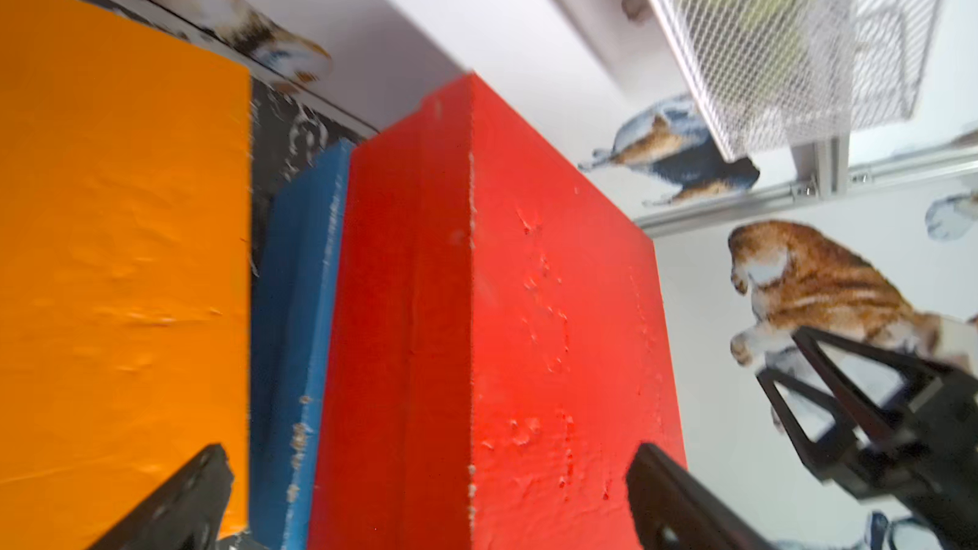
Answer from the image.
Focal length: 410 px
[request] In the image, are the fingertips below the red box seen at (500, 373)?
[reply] Yes.
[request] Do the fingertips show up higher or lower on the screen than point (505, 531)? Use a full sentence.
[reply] The fingertips are higher in the image.
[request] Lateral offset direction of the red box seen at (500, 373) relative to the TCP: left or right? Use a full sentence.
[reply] Relative to the gripper, the red box seen at (500, 373) is on the right.
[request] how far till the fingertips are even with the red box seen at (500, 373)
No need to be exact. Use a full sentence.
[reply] The along-axis distance from the fingertips to the red box seen at (500, 373) works out to 0.08 metres.
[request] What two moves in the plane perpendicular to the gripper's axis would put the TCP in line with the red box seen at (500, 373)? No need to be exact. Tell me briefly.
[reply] It's 0.03 metres right and 0.06 metres down.
